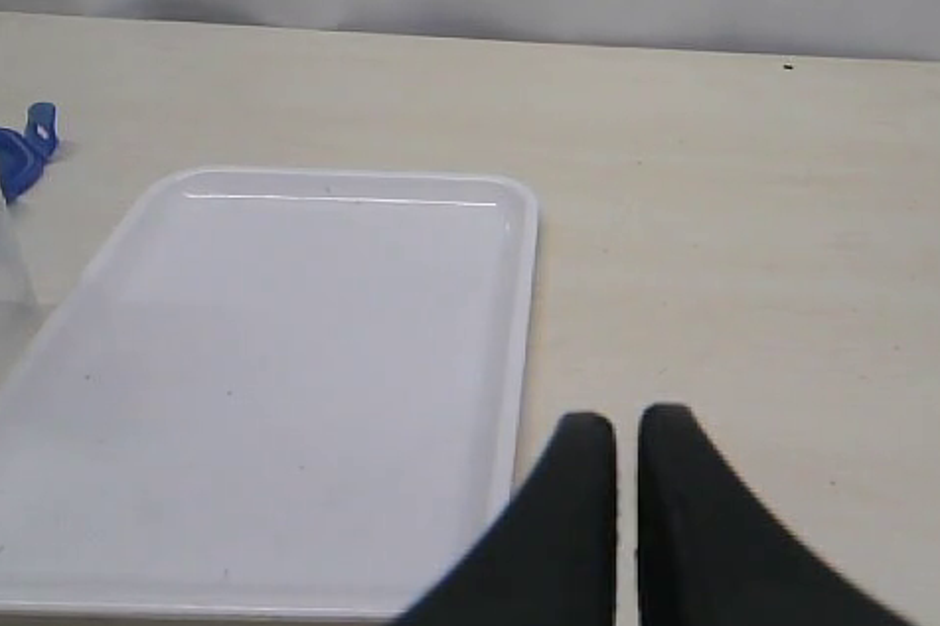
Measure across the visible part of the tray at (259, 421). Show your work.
Real span ≈ 20.7 cm
Edge pixels: (1, 390), (521, 399)
Apparent span = √((521 - 1)² + (399 - 390)²) = 520 px
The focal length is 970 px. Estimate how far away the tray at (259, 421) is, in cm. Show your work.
Depth = focal length × real span / apparent span = 970 × 20.7 / 520 = 38.6 cm
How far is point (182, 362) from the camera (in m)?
0.413
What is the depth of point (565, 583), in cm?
7.5
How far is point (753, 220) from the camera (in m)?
0.514
